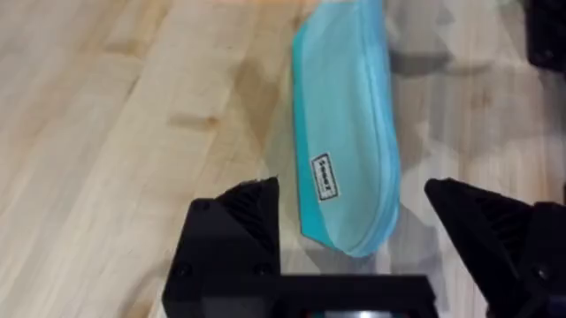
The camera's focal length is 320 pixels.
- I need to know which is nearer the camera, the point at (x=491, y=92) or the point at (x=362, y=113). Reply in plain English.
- The point at (x=362, y=113) is closer.
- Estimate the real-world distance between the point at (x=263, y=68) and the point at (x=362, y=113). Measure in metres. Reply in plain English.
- Roughly 0.155 m in a straight line.
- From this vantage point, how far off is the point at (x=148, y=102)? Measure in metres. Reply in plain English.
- Depth: 0.302 m.
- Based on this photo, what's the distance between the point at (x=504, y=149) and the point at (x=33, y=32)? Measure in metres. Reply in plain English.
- The distance is about 0.475 m.
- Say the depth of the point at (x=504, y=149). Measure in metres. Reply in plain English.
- Roughly 0.302 m.
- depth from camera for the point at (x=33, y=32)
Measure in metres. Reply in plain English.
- It's 0.324 m away.
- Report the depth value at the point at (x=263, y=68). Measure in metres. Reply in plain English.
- Depth: 0.321 m.
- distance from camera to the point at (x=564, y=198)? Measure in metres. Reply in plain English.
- About 0.287 m from the camera.
